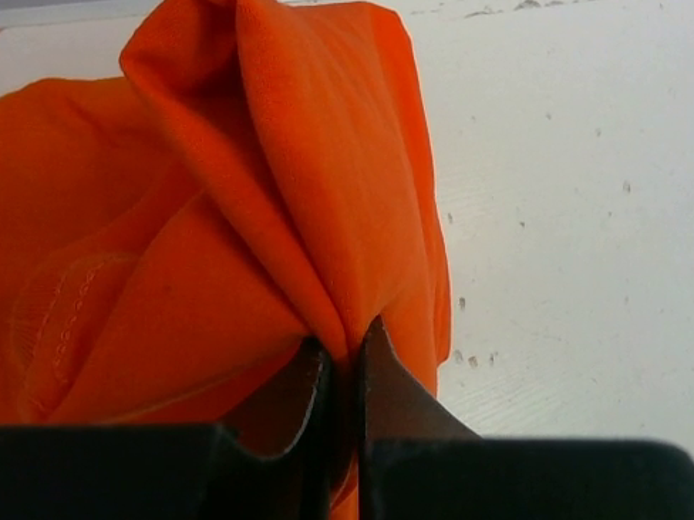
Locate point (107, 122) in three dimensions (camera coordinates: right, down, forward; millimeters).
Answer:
(-117, -67, 275)

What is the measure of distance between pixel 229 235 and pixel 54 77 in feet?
0.675

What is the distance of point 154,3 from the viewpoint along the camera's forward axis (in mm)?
311

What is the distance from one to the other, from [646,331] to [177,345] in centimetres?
37.7

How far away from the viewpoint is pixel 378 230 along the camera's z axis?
136 millimetres

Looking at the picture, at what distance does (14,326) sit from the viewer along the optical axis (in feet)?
0.821

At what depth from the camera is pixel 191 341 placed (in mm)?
122

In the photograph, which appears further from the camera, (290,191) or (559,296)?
(559,296)

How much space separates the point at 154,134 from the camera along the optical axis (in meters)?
0.282

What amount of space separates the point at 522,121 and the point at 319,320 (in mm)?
306

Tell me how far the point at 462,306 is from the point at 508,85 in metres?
0.155

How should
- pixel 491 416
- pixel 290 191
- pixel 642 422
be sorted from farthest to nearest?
1. pixel 642 422
2. pixel 491 416
3. pixel 290 191

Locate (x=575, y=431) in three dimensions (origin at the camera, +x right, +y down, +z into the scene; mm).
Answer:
(157, 118, 371)

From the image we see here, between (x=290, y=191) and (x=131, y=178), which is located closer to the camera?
(x=290, y=191)

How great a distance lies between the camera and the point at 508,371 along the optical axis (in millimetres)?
358

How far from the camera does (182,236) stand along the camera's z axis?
126 millimetres

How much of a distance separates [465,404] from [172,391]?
0.259 m

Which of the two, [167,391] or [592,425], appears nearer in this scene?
[167,391]

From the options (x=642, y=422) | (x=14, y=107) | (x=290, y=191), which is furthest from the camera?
(x=642, y=422)

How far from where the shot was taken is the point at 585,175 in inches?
15.30

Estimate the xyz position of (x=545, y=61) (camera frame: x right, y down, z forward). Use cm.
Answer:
(14.1, -14.1, 38.5)

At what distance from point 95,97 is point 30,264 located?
0.283 ft

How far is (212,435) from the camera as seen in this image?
0.039 m
